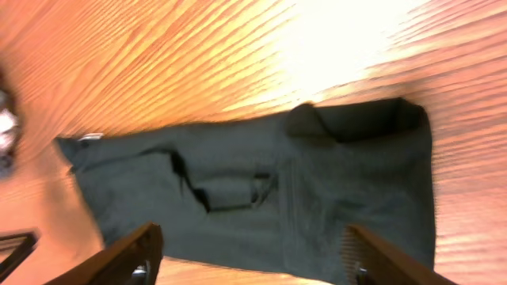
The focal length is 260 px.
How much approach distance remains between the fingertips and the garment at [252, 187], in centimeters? 15.9 cm
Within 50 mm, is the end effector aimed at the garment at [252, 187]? no
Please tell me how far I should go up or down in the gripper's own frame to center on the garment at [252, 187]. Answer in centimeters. down: 8.8 cm
